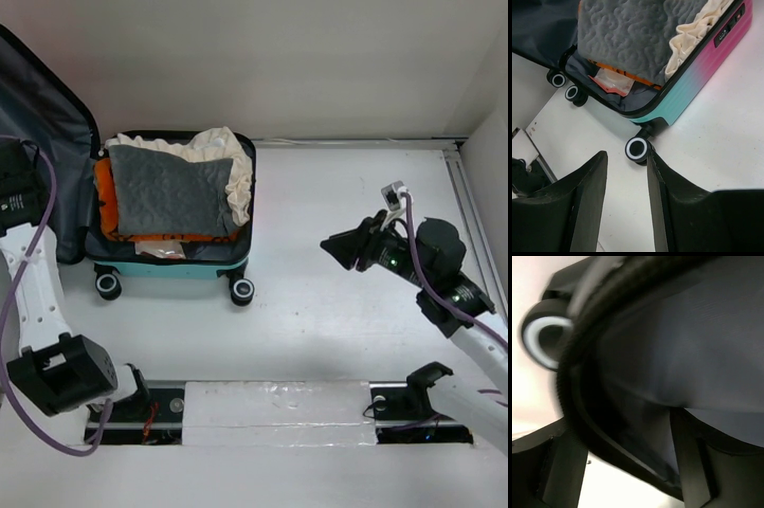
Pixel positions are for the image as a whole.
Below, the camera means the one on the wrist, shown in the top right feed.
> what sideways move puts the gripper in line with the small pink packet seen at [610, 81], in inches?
Left: 2.3 inches.
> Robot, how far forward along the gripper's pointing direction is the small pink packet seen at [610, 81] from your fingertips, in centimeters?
38.0 centimeters.
